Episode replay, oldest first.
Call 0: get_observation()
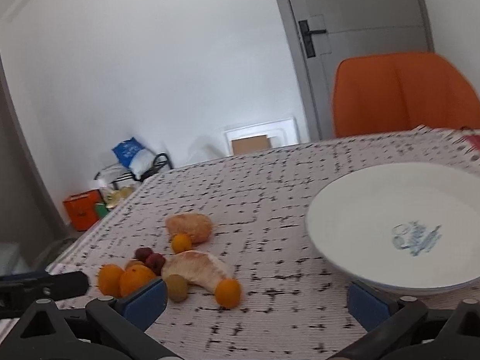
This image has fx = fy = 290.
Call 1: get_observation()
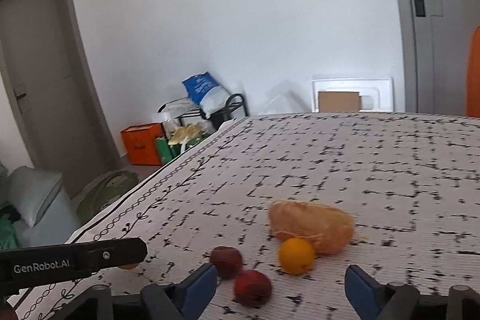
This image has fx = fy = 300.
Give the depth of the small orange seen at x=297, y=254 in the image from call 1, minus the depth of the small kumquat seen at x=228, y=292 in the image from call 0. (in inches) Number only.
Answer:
-1.7
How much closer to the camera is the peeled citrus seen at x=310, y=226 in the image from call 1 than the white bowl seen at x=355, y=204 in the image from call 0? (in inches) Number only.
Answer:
3.8
